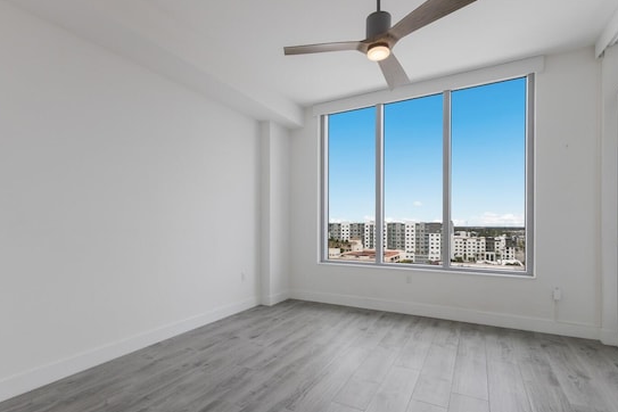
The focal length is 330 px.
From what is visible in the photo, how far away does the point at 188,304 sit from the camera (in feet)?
11.5

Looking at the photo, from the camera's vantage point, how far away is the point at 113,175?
2823 mm

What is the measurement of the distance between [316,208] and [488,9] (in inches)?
120

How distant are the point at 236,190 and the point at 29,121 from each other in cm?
227

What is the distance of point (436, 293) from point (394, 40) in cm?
300

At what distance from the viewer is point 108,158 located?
2.79m

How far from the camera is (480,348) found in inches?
119

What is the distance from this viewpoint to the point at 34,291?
228 cm

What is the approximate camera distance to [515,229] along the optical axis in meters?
3.77

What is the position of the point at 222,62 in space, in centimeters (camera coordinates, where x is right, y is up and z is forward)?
(-89, 147, 340)

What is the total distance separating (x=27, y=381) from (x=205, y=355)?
1.21 m

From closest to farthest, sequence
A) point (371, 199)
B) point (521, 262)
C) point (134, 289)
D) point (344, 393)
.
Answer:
point (344, 393) < point (134, 289) < point (521, 262) < point (371, 199)

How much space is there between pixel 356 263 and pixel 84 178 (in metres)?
3.45

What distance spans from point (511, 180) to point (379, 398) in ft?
9.70

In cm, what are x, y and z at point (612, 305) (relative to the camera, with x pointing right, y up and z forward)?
(287, -94, 312)

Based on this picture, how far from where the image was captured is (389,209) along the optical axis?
4593 mm

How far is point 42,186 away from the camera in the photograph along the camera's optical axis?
7.70 feet

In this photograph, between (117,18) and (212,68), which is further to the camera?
(212,68)

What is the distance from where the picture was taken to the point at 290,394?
220 centimetres

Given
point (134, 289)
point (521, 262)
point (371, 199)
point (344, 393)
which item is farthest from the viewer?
point (371, 199)

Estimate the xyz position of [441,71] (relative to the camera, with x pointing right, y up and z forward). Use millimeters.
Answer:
(1525, 1555, 3873)

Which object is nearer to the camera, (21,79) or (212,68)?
(21,79)

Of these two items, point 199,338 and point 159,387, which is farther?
point 199,338
